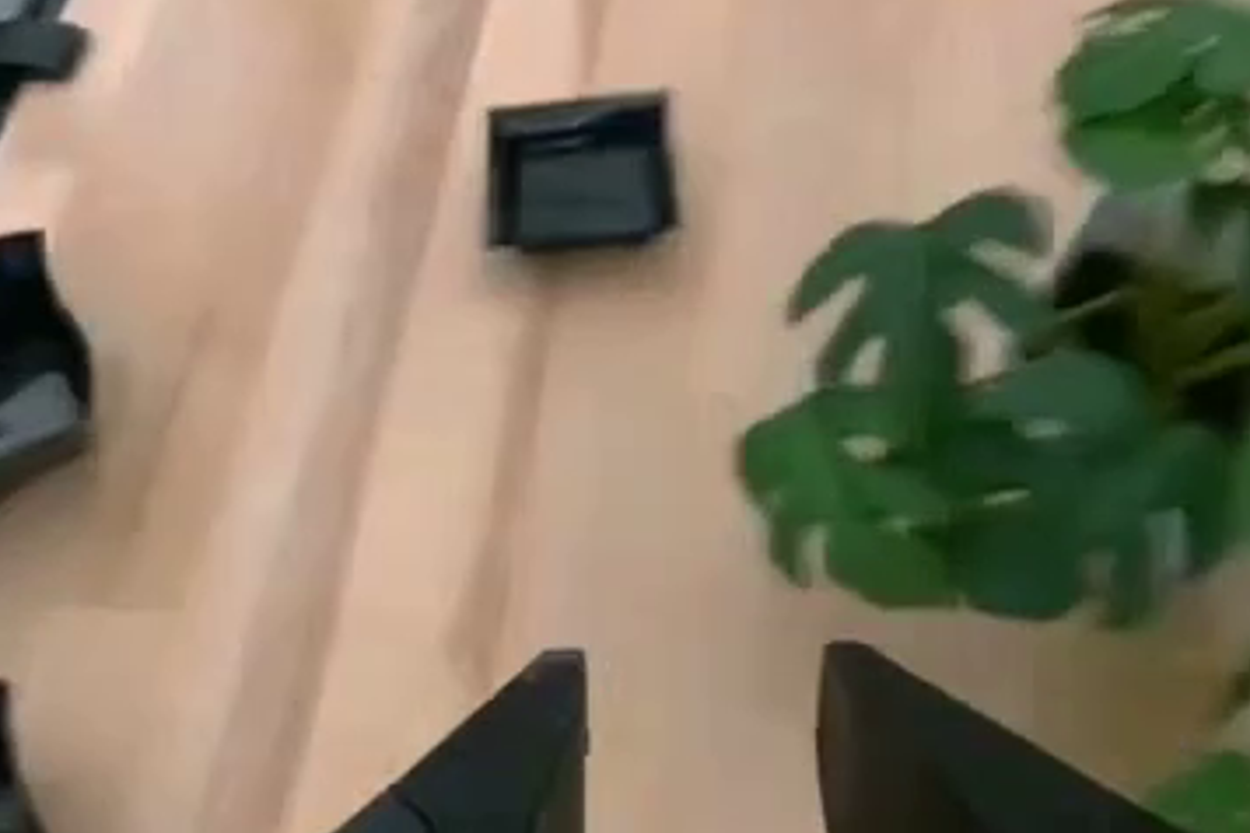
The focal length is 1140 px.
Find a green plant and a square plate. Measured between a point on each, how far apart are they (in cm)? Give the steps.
Green plant: at (1209, 351), depth: about 23.7 cm
Square plate: at (586, 176), depth: about 37.8 cm
Difference in the image plane: about 15.1 cm
Depth difference = 37.8 - 23.7 = 14.1 cm
Total distance = sqrt(difference in the image plane^2 + depth difference^2) = sqrt(15.1^2 + 14.1^2) = 20.7 cm
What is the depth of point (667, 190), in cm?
36.8
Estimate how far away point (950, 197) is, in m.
0.363
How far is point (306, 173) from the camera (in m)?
0.405
